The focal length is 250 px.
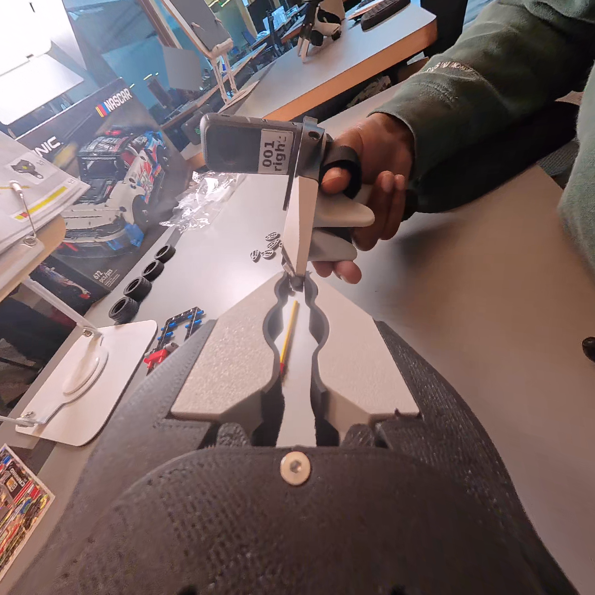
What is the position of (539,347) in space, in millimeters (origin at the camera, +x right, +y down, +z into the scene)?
(151, 31, 156)

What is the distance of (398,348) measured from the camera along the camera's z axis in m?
0.084

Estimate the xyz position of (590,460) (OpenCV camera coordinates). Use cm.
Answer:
(14.2, 7.9, 12.1)

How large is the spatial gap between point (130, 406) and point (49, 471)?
0.366m

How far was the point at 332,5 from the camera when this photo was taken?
1.052 metres

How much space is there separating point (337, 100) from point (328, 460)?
72.3 centimetres

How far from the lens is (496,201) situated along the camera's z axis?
0.236 m

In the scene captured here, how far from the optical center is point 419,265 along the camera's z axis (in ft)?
0.761

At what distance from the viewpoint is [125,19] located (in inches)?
140.28

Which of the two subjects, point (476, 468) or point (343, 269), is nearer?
point (476, 468)

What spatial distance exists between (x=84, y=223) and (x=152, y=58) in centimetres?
516.3

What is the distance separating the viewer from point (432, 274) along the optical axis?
22.0 cm

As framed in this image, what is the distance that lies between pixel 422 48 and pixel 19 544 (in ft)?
2.983

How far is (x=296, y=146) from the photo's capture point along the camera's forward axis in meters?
0.199

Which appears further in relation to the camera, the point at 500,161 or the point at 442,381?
the point at 500,161

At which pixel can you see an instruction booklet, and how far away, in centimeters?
(29, 193), 32.5 centimeters

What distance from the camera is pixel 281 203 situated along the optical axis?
43.4cm

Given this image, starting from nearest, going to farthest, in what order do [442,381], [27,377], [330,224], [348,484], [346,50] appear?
1. [348,484]
2. [442,381]
3. [330,224]
4. [346,50]
5. [27,377]
